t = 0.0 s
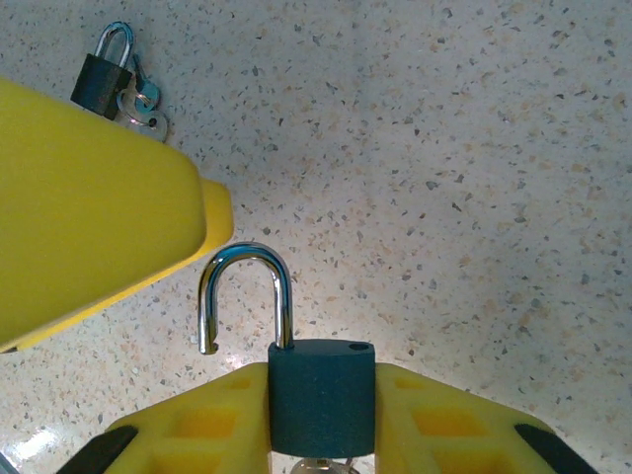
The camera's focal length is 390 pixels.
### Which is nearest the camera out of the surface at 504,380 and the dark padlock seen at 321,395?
the dark padlock seen at 321,395

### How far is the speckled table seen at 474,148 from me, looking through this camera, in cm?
around 13.6 cm

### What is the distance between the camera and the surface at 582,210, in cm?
around 12.2 cm

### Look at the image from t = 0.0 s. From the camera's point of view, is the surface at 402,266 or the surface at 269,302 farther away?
the surface at 269,302

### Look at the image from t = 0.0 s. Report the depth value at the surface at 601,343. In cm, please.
around 11.7 cm

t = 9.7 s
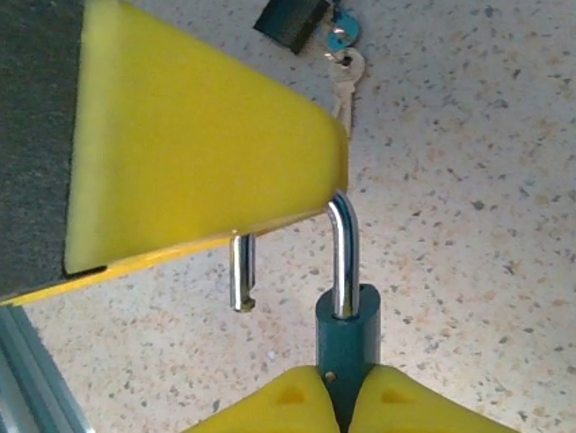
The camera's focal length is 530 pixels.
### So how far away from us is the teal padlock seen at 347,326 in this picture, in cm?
around 8.5 cm

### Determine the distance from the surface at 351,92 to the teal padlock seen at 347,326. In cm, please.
around 15.4 cm

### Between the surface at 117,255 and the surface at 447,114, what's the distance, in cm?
around 15.2 cm

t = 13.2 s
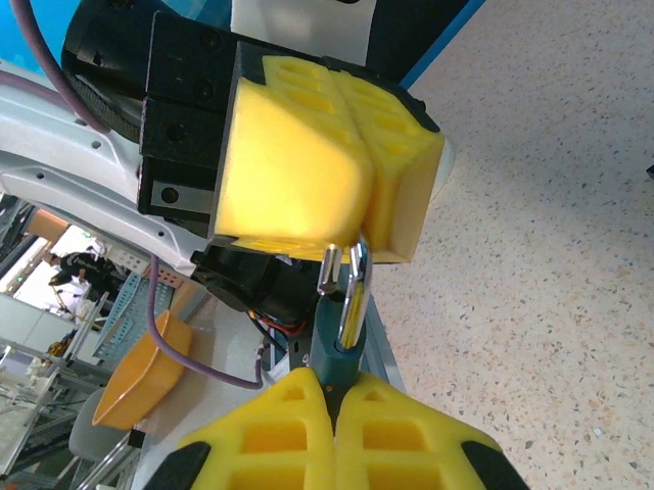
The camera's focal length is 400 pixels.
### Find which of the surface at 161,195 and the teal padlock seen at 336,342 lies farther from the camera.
the surface at 161,195

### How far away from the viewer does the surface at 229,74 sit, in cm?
around 12.6 cm

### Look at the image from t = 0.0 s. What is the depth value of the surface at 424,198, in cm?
around 14.2 cm

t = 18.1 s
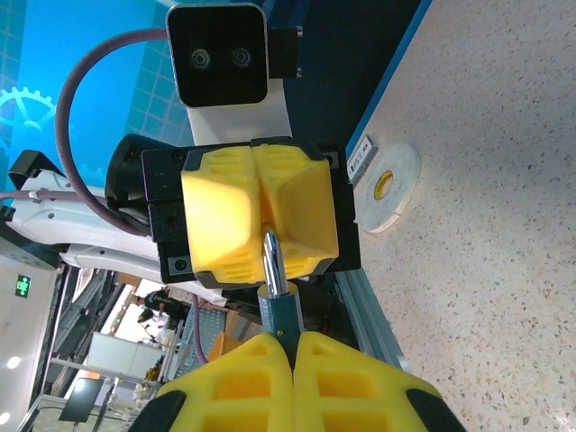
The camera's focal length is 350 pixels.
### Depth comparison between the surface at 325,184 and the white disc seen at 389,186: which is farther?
the white disc seen at 389,186

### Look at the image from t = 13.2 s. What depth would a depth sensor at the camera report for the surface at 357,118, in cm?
around 8.7 cm

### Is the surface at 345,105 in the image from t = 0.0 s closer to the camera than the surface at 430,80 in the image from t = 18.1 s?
yes

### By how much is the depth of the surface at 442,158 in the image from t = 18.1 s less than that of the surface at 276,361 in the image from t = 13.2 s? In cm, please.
10.9 cm

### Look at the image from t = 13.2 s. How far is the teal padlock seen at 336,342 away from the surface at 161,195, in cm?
around 9.2 cm

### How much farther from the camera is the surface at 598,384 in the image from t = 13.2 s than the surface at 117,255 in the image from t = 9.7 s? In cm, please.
14.0 cm

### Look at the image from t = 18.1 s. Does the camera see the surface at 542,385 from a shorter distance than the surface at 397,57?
yes

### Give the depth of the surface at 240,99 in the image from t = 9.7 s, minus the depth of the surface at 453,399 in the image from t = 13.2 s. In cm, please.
-19.6 cm

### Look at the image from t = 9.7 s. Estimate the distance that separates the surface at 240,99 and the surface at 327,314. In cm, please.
around 3.7 cm

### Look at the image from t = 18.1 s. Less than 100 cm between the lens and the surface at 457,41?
yes

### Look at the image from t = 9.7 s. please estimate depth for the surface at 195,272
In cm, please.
around 25.7 cm

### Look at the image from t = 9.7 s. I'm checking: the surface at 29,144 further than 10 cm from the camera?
no

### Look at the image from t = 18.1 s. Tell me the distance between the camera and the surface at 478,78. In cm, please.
around 36.8 cm

